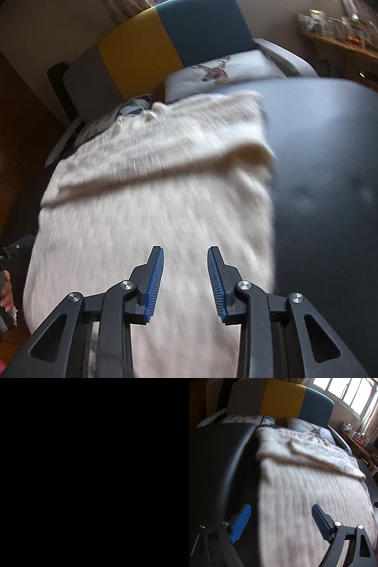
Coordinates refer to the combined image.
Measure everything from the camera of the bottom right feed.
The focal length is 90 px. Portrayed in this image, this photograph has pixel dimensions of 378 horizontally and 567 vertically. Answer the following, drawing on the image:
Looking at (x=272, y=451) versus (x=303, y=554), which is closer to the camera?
(x=303, y=554)

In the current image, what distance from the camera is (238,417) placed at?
1.832 feet

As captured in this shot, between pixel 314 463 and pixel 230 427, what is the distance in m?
0.372

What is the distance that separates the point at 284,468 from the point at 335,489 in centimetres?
14.2

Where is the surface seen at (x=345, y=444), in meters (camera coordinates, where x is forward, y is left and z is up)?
(0.635, -0.551, 0.258)

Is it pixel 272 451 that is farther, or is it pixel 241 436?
pixel 241 436

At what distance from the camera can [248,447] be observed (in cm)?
25.0

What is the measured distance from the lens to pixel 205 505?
0.117m

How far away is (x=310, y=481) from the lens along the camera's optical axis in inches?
7.59

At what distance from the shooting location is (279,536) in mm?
110

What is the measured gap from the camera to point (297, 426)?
2.226 ft

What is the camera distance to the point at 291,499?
154 millimetres

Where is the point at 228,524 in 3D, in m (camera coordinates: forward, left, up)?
(0.061, 0.051, -0.047)

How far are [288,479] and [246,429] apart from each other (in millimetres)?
284

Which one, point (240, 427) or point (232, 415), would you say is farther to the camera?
point (232, 415)

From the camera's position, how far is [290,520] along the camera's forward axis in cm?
13.0

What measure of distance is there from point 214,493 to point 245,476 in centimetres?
7.8

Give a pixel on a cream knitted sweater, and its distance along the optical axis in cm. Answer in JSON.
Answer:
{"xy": [310, 482], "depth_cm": 19.0}
